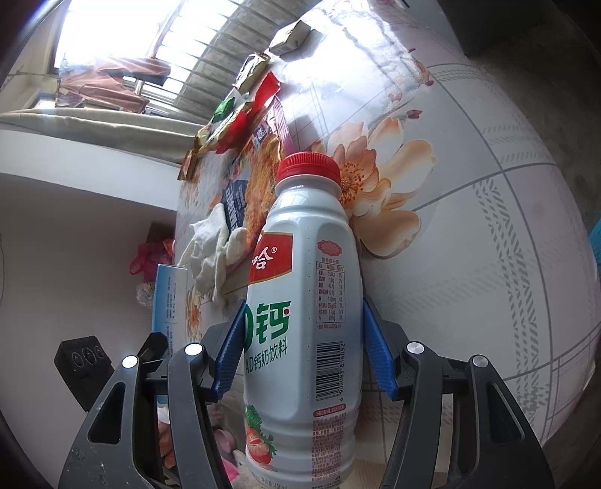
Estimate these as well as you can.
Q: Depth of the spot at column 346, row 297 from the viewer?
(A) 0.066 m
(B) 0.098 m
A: (B) 0.098 m
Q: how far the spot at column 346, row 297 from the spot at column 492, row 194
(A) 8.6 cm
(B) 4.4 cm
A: (A) 8.6 cm
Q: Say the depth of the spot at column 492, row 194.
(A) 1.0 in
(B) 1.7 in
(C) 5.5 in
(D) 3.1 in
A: (D) 3.1 in
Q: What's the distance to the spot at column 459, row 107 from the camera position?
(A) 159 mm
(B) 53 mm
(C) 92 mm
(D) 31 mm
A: (C) 92 mm
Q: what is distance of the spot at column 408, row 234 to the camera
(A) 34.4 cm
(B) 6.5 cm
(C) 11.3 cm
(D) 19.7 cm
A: (C) 11.3 cm
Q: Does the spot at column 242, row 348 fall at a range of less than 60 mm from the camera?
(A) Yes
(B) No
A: (B) No
